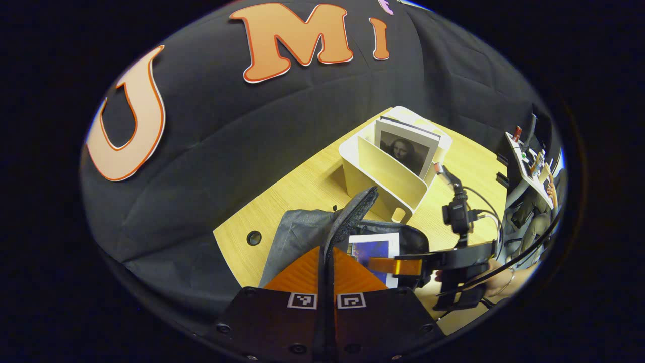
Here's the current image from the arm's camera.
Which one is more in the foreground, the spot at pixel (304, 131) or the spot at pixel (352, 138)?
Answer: The spot at pixel (352, 138).
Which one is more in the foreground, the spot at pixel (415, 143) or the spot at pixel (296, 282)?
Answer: The spot at pixel (296, 282).
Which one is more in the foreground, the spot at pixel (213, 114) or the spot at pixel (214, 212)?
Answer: The spot at pixel (213, 114).
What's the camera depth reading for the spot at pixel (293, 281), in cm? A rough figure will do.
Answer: 8 centimetres.
